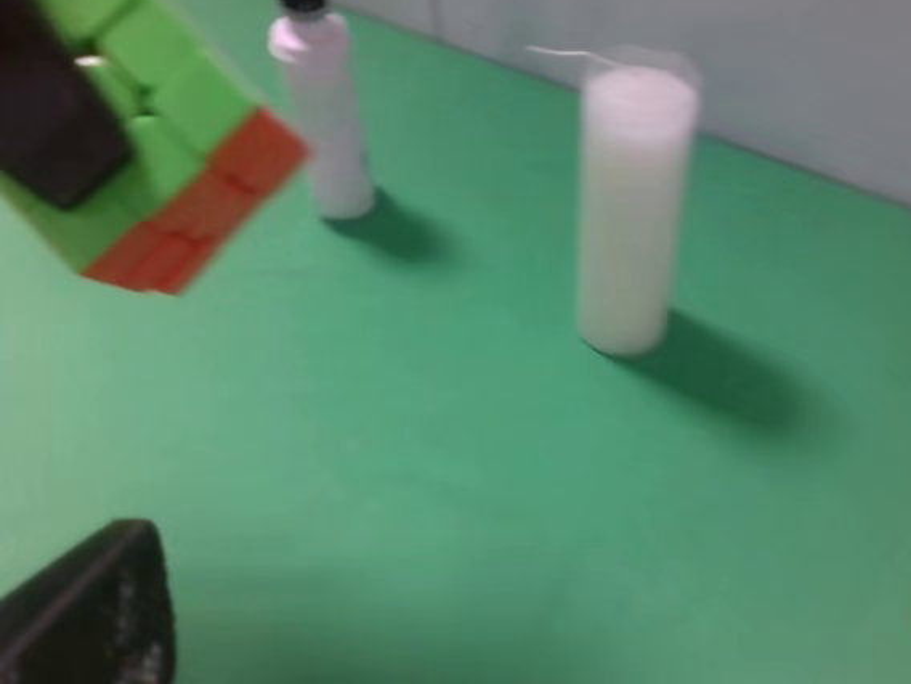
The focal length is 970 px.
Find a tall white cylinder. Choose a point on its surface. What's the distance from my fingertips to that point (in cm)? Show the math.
Where the fingertips would meet: pixel (537, 543), depth ≈ 12.0 cm
Tall white cylinder: pixel (639, 101), depth ≈ 39.3 cm
Forward = object depth - fingertip depth = 39.3 - 12.0 = 27.3 cm
Right of the fingertips ≈ 4.7 cm
Down from the fingertips ≈ -10.9 cm
Distance = sqrt(forward^2 + right^2 + down^2) = sqrt(27.3^2 + 4.7^2 + (-10.9)^2) = 29.8 cm
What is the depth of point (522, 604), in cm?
42.0
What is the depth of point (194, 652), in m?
0.41
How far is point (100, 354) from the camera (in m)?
0.51
